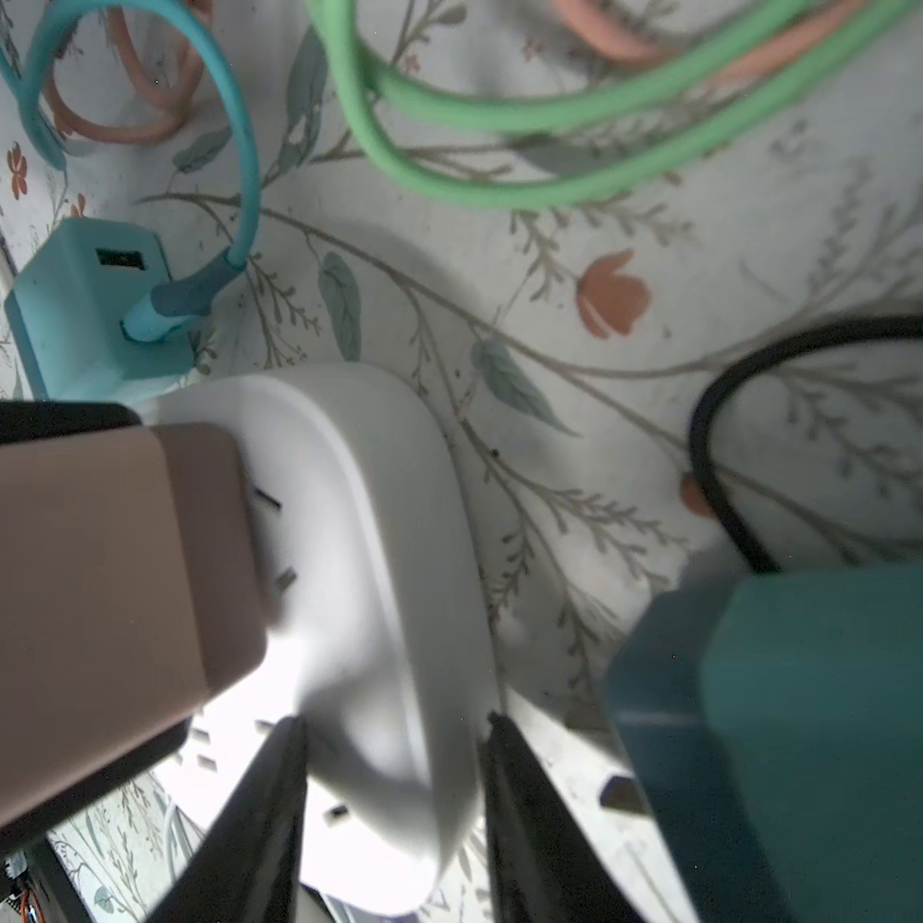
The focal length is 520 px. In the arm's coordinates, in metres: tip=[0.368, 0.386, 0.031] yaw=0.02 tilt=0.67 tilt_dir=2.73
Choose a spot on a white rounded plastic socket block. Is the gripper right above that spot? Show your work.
White rounded plastic socket block: at (373, 520)
Where the gripper would land: (393, 745)
Offset right in the image: about 0.002 m
Offset up in the image: about 0.042 m
Image right, in the arm's axes = (cos(yaw), sin(yaw)) = (cos(0.02), sin(0.02)) = (1.000, 0.020)
Image up, in the arm's axes = (-sin(yaw), cos(yaw)) = (-0.020, 1.000)
Move = offset right * image right + offset up * image up = 0.002 * (1.000, 0.020) + 0.042 * (-0.020, 1.000) = (0.001, 0.042) m
Goal = tip + move = (0.368, 0.386) + (0.001, 0.042) = (0.369, 0.428) m
Distance to move = sqrt(0.001^2 + 0.042^2) = 0.042 m
Lined up (within 0.02 m)? 0.042 >= 0.02, so no
